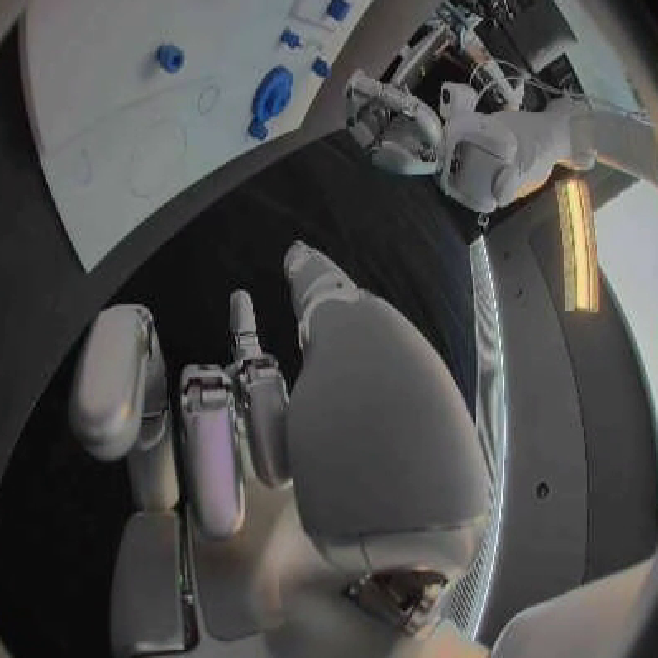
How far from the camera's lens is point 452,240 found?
1985mm

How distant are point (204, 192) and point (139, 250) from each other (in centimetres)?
11.5

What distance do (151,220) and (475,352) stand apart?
1.96m

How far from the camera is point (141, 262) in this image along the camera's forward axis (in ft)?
0.69

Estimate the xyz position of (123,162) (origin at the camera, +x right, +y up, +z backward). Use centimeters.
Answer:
(-14.6, 10.2, -10.1)

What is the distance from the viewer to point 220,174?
267 millimetres

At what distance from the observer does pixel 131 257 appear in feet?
0.61

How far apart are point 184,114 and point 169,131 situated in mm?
17

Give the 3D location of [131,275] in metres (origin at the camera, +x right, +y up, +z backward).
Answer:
(-0.237, 0.057, -0.199)

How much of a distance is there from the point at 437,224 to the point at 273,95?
203.5 cm

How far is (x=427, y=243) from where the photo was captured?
155.8cm

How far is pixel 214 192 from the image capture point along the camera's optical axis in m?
0.29

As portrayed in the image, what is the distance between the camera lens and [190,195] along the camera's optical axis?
237 millimetres

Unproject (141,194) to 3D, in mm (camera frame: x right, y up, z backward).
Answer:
(-162, 100, -139)

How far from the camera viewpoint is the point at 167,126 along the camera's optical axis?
0.12 m

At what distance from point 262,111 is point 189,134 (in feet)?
0.32

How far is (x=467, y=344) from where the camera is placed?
1530 mm
